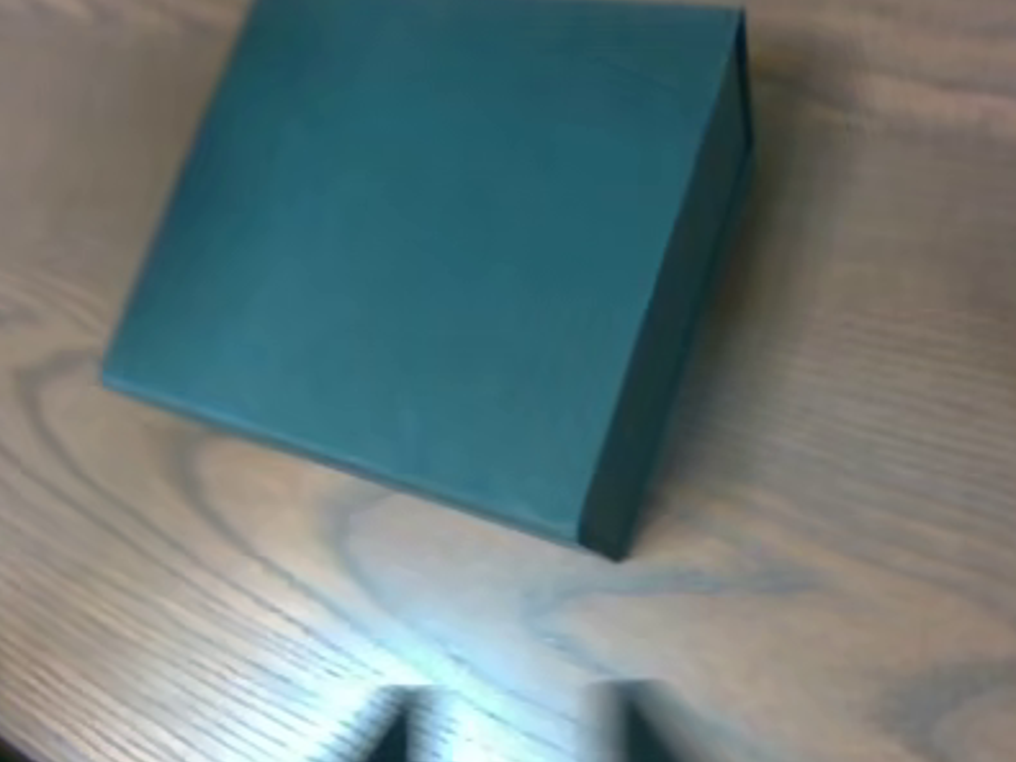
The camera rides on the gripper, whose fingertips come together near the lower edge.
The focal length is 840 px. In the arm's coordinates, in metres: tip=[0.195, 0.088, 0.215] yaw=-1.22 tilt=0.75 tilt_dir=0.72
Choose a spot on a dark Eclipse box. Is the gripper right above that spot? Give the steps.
Dark Eclipse box: at (415, 310)
Where the gripper would land: (707, 688)
Error right in the image ≈ -0.082 m
Error up in the image ≈ 0.124 m
Image right, in the arm's axes = (cos(yaw), sin(yaw)) = (cos(-1.22), sin(-1.22)) = (0.344, -0.939)
Image up, in the arm's axes = (-sin(yaw), cos(yaw)) = (0.939, 0.344)
Move = error right · image right + error up · image up = -0.082 · (0.344, -0.939) + 0.124 · (0.939, 0.344) = (0.088, 0.120) m
Target = tip + move = (0.195, 0.088) + (0.088, 0.120) = (0.283, 0.208) m
Distance to move = √(0.088² + 0.120²) = 0.149 m
Lined up (within 0.02 m)? 0.149 ≥ 0.02, so no
